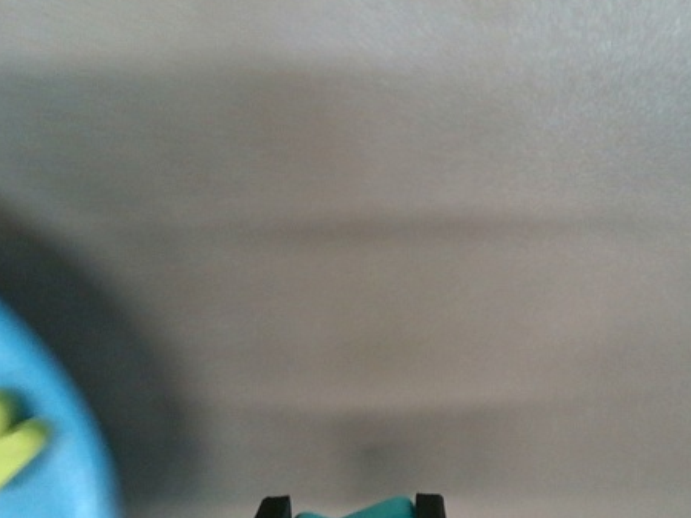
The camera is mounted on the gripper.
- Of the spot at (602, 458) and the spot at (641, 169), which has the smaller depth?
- The spot at (641, 169)
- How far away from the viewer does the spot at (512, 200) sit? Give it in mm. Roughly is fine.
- 152 mm
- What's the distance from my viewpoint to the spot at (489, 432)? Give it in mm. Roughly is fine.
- 173 mm
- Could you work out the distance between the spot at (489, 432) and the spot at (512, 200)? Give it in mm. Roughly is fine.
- 71 mm
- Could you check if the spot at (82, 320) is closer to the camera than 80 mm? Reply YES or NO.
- NO
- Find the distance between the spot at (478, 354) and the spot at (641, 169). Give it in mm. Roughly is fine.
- 65 mm
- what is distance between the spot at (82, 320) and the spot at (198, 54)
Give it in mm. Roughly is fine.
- 79 mm
